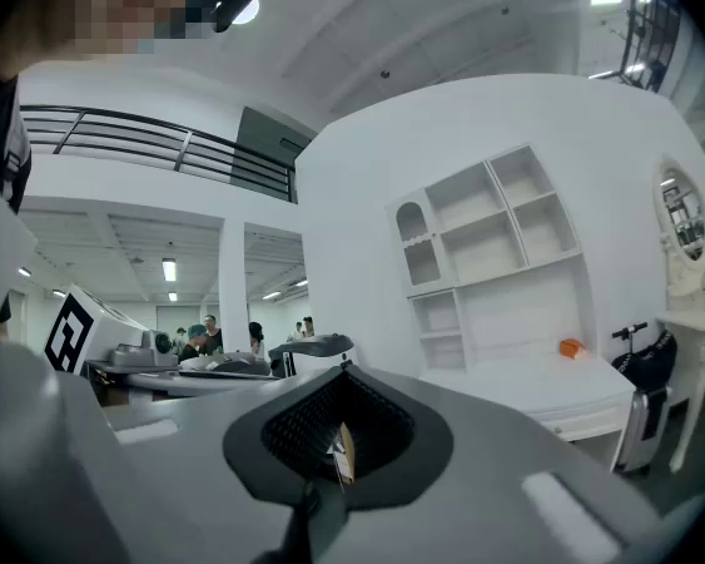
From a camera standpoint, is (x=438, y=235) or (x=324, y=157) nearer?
(x=438, y=235)

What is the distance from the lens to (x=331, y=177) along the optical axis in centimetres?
200.0

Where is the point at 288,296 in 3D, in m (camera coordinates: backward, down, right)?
(-5.822, 0.460, -2.016)

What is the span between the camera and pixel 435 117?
1.187 m

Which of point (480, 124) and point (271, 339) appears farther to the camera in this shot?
point (271, 339)

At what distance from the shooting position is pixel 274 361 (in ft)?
4.532

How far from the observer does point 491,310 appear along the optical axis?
3.302 ft

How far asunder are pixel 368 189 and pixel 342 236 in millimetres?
508

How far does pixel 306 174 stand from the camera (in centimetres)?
235.8

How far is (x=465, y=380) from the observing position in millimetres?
827

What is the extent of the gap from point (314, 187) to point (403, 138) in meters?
1.227

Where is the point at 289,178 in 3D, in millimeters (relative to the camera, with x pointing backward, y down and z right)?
(-2603, -1577, -952)

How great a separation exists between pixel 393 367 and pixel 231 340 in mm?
1398

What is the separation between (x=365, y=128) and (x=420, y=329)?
2012 mm

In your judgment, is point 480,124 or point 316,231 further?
point 316,231

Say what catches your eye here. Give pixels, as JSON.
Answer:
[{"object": "desk", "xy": [551, 386]}]

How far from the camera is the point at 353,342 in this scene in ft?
5.589

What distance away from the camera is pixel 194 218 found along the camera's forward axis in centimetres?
149.3
